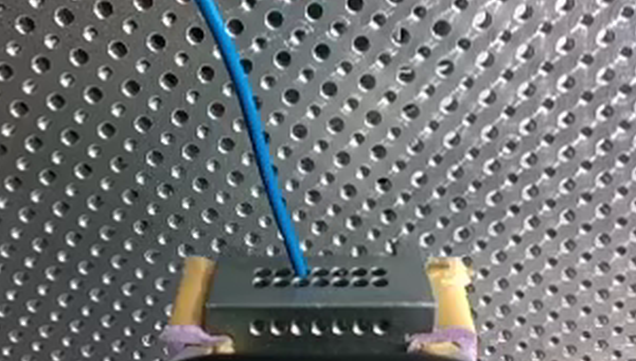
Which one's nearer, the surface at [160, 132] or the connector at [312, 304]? connector at [312, 304]
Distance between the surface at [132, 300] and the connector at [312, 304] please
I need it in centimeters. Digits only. 30.0
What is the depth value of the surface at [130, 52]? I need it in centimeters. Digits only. 31.9
